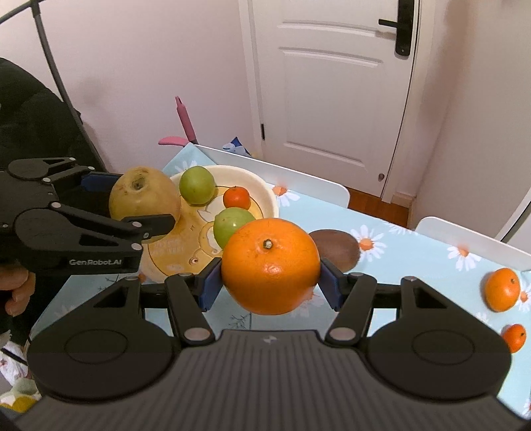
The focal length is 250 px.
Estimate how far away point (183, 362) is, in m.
0.044
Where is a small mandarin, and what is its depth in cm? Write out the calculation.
Pixel: (236, 197)
Opposite edges: (223, 196), (251, 198)
Apparent span = sqrt((251 - 223)^2 + (198 - 196)^2) = 28 px
Real span: about 3.8 cm
Distance = focal length * real span / apparent span = 250 * 3.8 / 28 = 33.9 cm
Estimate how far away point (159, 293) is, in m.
0.085
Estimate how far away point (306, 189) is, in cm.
35.1
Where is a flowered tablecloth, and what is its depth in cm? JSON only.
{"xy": [415, 252], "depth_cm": 27.8}
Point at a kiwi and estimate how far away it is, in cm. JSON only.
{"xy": [337, 250], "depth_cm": 26.2}
